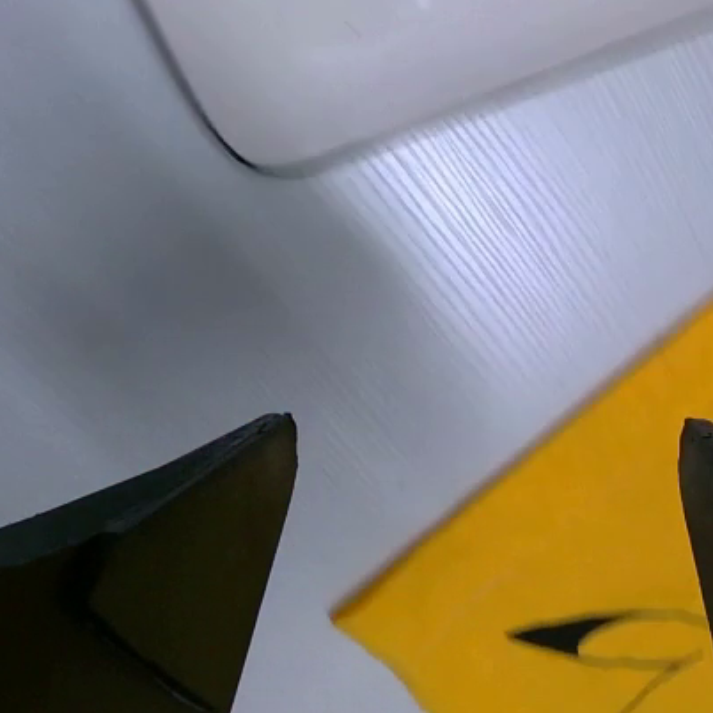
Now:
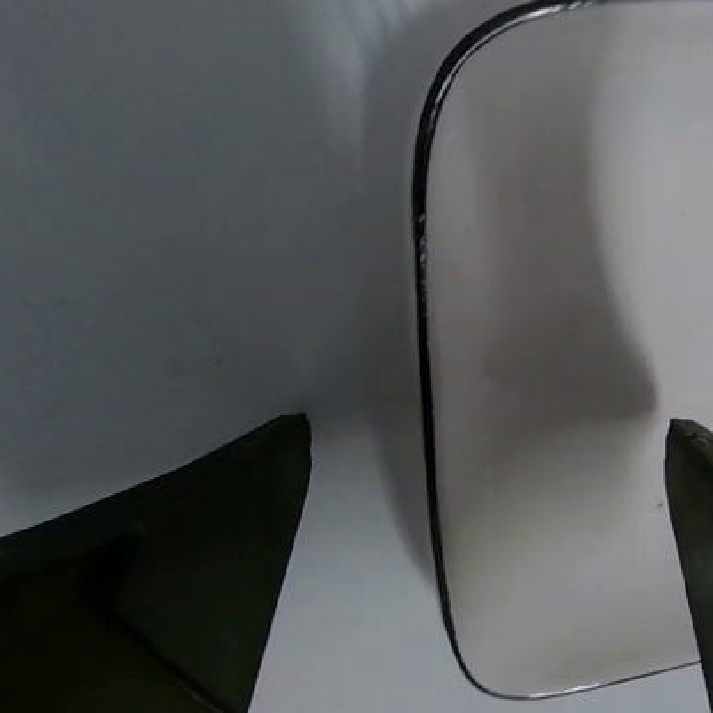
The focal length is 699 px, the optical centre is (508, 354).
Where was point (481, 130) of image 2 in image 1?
out of view
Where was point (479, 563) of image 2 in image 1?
[226, 112]
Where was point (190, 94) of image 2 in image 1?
out of view
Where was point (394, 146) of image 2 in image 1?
out of view
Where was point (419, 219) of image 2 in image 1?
out of view
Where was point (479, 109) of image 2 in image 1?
out of view
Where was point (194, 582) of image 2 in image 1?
on the gripper
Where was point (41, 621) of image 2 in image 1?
on the gripper
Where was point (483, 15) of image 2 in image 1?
out of view
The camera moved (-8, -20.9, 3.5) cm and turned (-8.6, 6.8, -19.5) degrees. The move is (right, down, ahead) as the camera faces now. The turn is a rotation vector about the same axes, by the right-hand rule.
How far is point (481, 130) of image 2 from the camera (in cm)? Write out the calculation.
Same point in image 1: out of view, so can't triangulate
Estimated depth ≈ 12.8 cm
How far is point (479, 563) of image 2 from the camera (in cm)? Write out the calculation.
Same point in image 1: (226, 112)
Lens distortion: small
Corrected for the turn = (226, 112) rotated by (8.6, -6.8, 19.5) degrees = (230, -137)
Shift in y = -137 - 563 = -700 px
Pixels from centre = -137 - 354 = -491 px
Depth = (focal length · move down - pixels from centre · move ahead) / shift = (699 · (-20.9) - (-491) · 3.5) / (-700) = (-14609.1 - (-1718.5)) / (-700) = -12890.6 / (-700) = 18.4 cm
